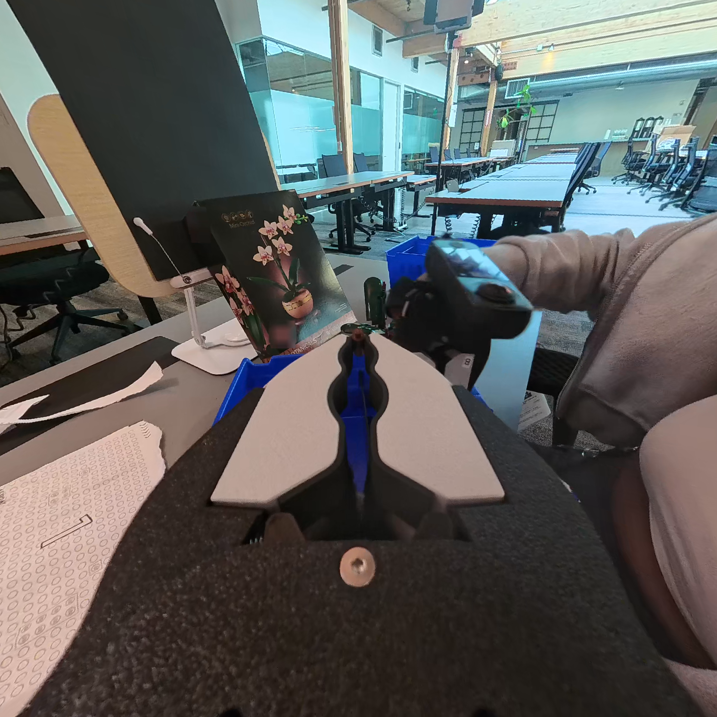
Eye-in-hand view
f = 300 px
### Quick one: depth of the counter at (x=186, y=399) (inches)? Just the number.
18.3

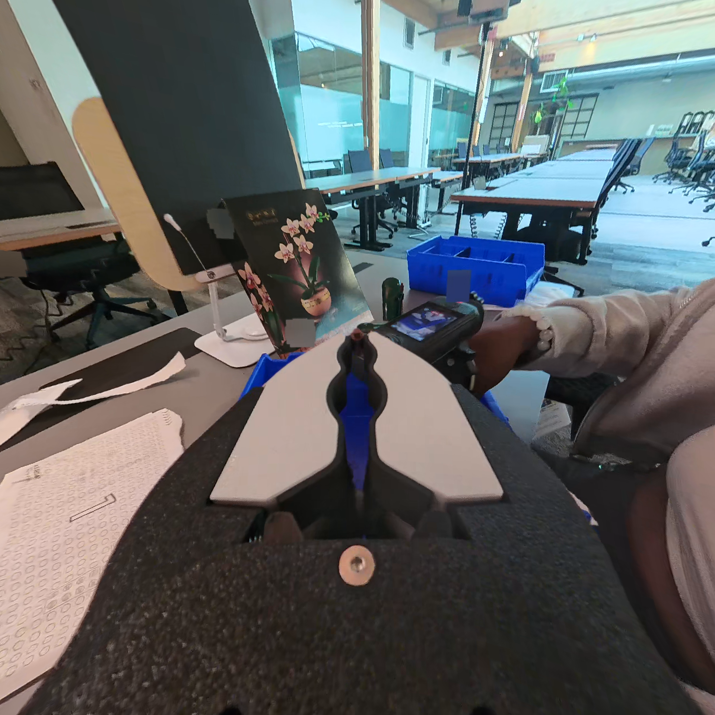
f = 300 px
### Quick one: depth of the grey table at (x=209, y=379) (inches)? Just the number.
19.9

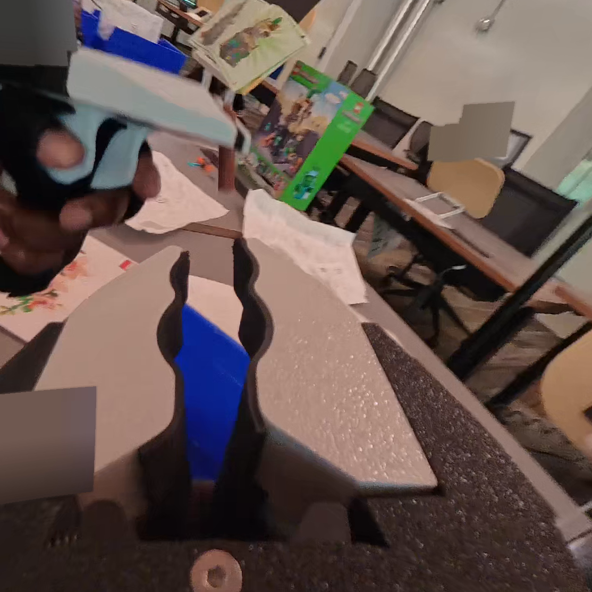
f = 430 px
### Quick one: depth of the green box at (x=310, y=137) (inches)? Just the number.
35.7

